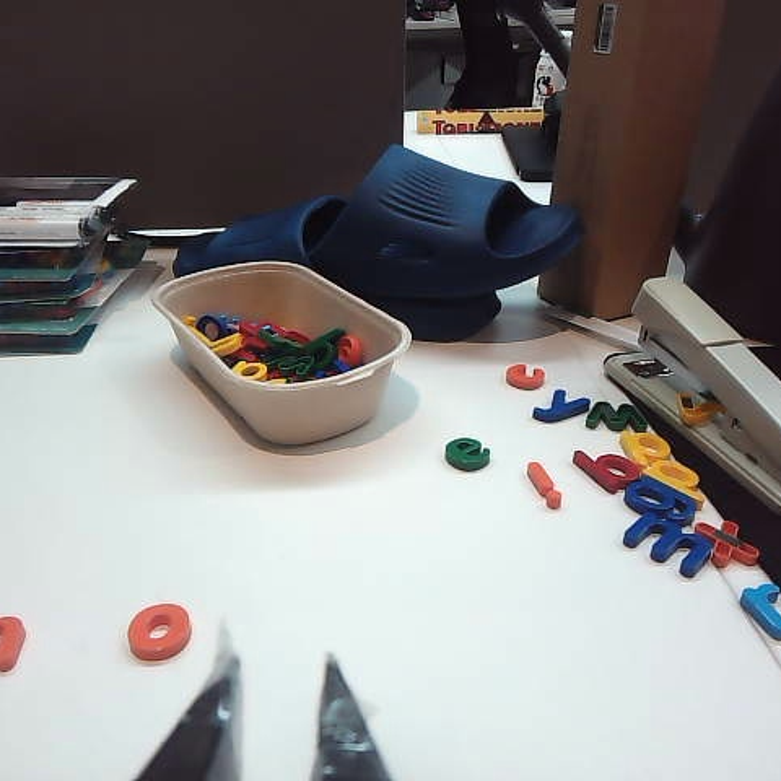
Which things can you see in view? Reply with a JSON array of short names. ["beige container", "plastic letters", "blue slides", "stapler", "stacked clear packs", "cardboard box", "Toblerone box", "white table"]
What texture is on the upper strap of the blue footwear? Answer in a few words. Rows of parallel ridges
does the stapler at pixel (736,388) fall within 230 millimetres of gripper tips No
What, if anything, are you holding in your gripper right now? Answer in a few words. Nothing, it's empty
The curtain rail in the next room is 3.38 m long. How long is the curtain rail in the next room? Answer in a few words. 3.38 m
